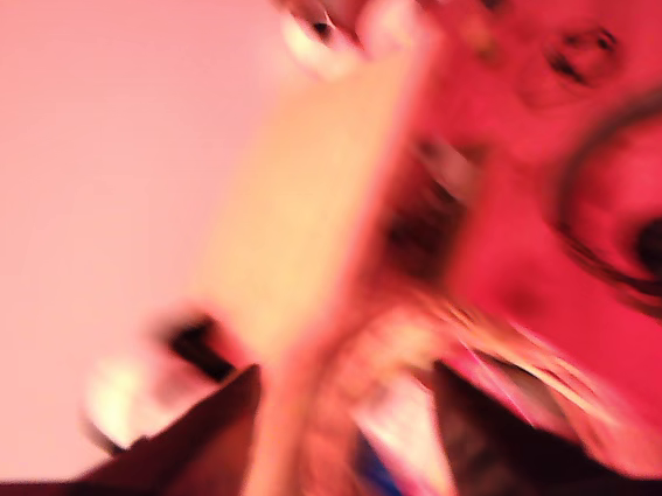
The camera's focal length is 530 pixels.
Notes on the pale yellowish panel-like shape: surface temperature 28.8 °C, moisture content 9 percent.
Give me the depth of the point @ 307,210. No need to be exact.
about 473 mm
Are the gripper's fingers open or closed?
Open
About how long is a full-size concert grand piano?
About 2.7 metres (9 feet)
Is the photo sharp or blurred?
Very blurred
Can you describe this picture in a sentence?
It is a blurry, red-tinted view past two dark gripper fingers, with a pale yellowish panel-like shape in the middle, a woven-looking curved band below it, and a bright red area with dark round shapes on the right.
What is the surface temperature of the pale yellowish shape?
28.8 °C
